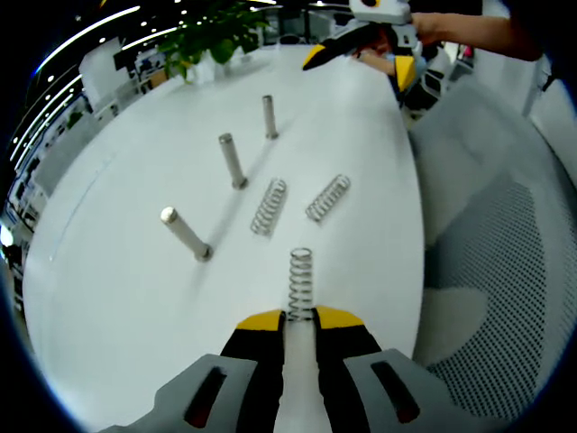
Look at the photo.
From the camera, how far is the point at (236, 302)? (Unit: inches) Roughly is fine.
Depth: 5 in.
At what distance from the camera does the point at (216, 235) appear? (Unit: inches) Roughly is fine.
Roughly 6 in from the viewpoint.
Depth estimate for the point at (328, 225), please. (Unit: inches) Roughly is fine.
The camera is 6 in from the point at (328, 225).
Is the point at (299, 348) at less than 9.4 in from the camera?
yes
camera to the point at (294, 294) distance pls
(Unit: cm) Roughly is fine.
It's roughly 13 cm from the lens.
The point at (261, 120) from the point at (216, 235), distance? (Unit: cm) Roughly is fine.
About 20 cm, straight-line.
